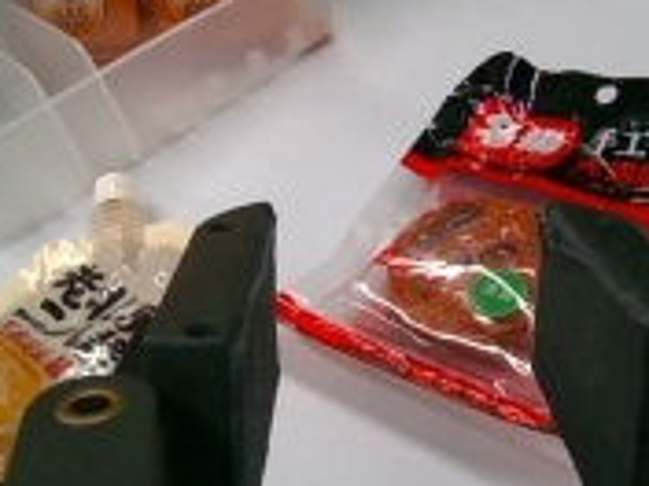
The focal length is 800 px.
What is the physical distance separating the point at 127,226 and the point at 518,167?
152 millimetres

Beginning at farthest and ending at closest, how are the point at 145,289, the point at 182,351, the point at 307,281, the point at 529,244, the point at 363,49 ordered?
the point at 363,49
the point at 145,289
the point at 307,281
the point at 529,244
the point at 182,351

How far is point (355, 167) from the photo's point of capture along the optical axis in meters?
0.338

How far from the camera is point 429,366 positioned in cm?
23.1

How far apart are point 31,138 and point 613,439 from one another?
11.79 inches

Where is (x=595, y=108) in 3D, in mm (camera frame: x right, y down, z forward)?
(101, -50, 294)

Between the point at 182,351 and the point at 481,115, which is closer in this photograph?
the point at 182,351

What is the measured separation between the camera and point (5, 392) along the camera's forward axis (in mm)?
260

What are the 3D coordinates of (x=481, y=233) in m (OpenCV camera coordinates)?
(0.050, -0.003, 0.256)

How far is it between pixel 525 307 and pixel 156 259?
14.4 cm

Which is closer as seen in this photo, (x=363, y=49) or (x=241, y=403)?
(x=241, y=403)

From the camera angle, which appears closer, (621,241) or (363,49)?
(621,241)

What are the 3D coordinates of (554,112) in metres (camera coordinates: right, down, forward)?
(0.088, -0.050, 0.302)

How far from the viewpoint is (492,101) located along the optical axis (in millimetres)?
311

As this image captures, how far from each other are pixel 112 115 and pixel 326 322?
6.20 inches

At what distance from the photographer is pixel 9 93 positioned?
0.391 meters

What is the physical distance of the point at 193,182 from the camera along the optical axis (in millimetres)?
355

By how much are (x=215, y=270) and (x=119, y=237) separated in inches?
9.31

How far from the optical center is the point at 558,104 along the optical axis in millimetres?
303

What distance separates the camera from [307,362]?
26.3cm

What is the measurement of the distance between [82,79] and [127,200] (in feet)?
0.237

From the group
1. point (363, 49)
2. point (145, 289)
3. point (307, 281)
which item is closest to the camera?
point (307, 281)

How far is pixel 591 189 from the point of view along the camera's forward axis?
269mm
